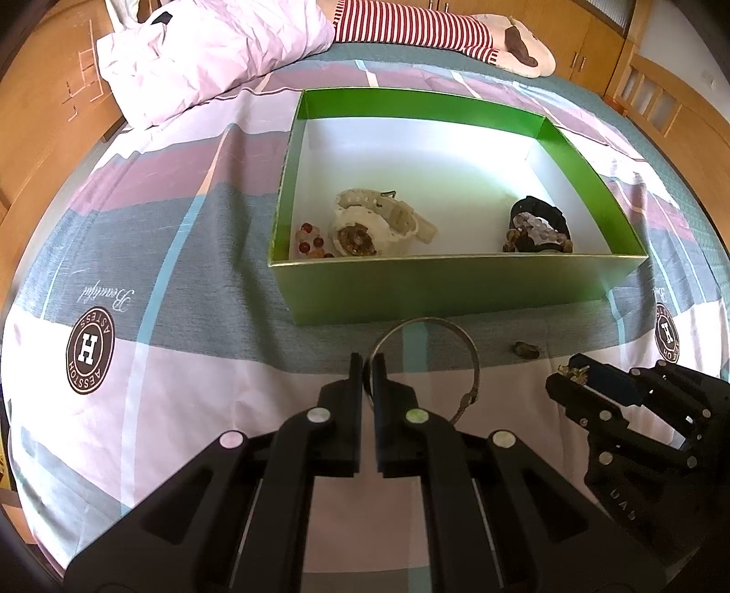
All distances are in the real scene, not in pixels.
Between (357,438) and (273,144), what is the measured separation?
0.31 m

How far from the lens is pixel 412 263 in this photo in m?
0.12

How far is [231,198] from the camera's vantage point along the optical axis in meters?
0.22

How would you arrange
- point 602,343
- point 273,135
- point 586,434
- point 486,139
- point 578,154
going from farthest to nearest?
point 273,135 → point 486,139 → point 578,154 → point 602,343 → point 586,434

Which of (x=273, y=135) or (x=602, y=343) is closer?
(x=602, y=343)

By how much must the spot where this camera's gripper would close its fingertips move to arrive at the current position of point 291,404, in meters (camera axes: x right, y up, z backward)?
(-0.043, -0.032, -0.021)

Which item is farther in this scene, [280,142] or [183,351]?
[280,142]

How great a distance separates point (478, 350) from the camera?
0.17 meters

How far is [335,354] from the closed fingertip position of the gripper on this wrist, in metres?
0.04

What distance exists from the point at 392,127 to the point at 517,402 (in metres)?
0.27

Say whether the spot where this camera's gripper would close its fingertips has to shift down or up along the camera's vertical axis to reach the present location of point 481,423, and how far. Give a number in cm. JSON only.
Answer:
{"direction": "down", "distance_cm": 4.8}

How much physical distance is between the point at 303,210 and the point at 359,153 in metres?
0.10

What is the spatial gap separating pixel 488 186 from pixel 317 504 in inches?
12.09

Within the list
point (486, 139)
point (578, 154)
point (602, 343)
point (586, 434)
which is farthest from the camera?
point (486, 139)

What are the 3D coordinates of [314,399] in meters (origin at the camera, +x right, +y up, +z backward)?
(-0.030, -0.064, -0.155)

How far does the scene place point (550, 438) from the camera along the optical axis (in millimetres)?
143

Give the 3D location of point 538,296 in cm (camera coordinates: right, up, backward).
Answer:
(12.2, -0.4, -17.2)

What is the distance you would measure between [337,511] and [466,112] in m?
0.35

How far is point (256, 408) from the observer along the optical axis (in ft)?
0.48

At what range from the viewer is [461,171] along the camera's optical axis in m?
0.26

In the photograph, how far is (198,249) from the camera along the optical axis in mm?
202

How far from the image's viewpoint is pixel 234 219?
0.21 metres

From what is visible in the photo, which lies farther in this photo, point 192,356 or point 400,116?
point 400,116

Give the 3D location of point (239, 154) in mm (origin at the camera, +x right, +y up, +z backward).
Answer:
(-138, 151, -262)

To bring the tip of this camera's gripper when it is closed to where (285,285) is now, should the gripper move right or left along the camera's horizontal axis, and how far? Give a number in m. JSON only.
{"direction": "left", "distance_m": 0.038}

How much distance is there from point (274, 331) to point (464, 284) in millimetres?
118

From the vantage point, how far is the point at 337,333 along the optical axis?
176mm
